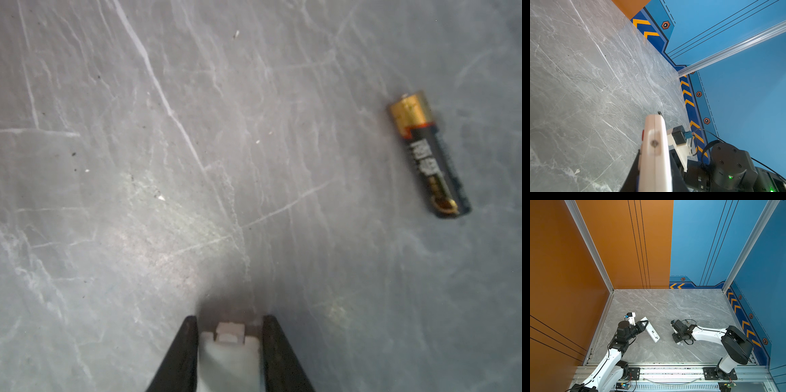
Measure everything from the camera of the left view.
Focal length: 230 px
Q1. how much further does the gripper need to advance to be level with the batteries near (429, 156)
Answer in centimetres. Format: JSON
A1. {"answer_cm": 1.4}

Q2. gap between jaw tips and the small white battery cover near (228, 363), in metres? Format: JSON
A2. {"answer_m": 0.012}

